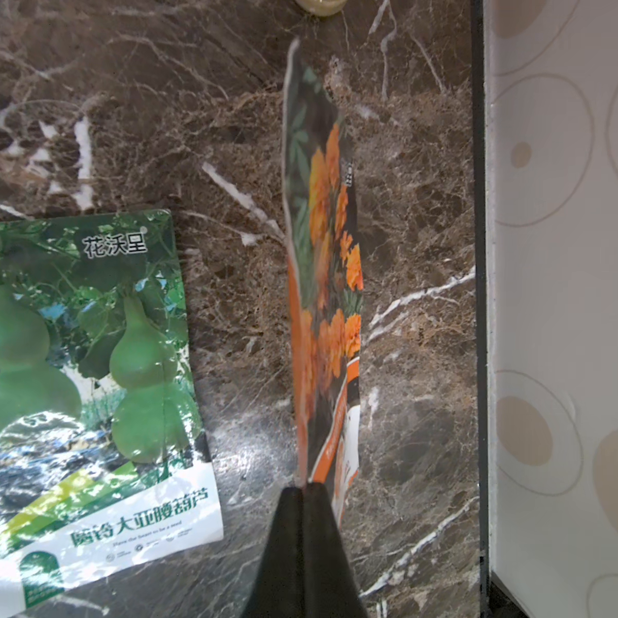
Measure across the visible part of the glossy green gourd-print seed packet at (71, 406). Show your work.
True size ~ 17.4 cm
Edge pixels: (21, 221), (117, 571)
Size in the image = sqrt((117 - 21)**2 + (571 - 221)**2) = 363 px
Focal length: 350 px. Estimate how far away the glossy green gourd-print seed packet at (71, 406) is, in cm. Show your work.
Depth = focal length * true size / size in the image = 350 * 17.4 / 363 = 16.8 cm
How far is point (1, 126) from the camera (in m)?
0.15
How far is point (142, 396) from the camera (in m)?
0.18
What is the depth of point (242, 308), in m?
0.19
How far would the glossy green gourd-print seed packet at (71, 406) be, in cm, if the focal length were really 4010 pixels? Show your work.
Depth = focal length * true size / size in the image = 4010 * 17.4 / 363 = 192.2 cm
